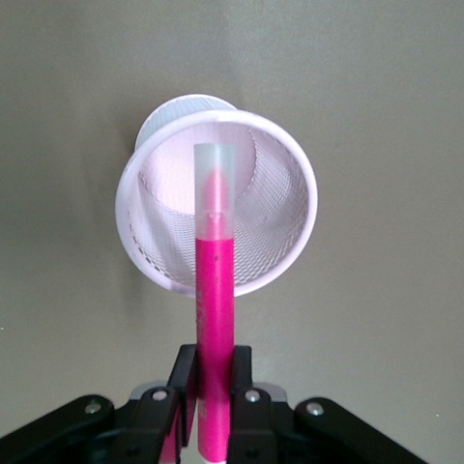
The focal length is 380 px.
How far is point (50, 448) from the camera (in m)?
0.094
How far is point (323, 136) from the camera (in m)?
0.269
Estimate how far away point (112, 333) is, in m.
0.296
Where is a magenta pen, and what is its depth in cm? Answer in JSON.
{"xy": [214, 309], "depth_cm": 14.2}
